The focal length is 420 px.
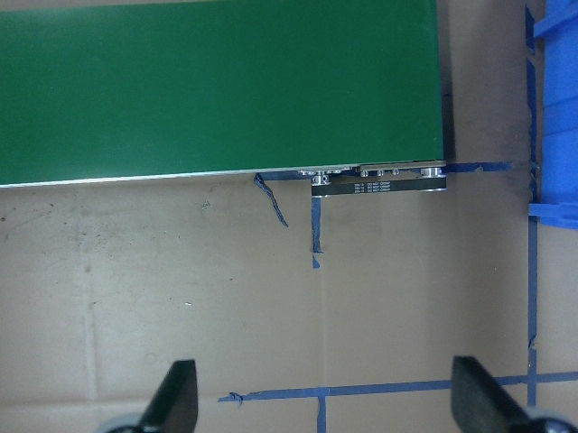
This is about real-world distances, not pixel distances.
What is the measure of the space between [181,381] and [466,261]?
40.2cm

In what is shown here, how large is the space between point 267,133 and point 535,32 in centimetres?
30.9

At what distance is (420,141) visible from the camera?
38.0 cm

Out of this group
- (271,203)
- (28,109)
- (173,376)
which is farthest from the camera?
(271,203)

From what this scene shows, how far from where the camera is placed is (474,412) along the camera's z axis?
12.7 centimetres

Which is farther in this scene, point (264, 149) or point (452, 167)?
point (452, 167)

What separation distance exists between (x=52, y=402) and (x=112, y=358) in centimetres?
8.3

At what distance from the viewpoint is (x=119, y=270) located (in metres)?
0.45

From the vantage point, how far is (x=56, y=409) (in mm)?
456

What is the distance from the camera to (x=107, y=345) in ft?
1.49

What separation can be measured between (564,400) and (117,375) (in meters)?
0.50

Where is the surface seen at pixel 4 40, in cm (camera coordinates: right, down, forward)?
(-25.1, -15.5, 36.6)

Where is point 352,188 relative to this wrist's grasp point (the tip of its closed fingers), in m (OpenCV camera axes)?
(0.047, -0.084, 0.238)

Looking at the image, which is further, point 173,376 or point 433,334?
point 433,334

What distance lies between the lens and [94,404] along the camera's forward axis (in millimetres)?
457

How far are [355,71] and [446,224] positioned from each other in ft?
0.64

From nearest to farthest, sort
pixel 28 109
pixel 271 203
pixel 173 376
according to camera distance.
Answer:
pixel 173 376 < pixel 28 109 < pixel 271 203

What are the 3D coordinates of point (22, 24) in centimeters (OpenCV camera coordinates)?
(-23.6, -16.8, 36.5)

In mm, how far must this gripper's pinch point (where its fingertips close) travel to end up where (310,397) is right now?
337

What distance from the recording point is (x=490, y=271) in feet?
1.52

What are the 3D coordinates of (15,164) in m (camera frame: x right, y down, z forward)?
(-0.244, -0.046, 0.371)

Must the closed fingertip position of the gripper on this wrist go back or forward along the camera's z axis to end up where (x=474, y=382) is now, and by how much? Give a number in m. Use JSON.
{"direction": "back", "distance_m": 0.033}

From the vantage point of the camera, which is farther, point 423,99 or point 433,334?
point 433,334

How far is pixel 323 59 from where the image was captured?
375 mm

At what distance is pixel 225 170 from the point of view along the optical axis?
1.229ft

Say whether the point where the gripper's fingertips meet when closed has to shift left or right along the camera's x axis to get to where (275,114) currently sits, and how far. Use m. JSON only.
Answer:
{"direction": "left", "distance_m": 0.025}

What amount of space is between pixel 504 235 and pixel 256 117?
0.30m
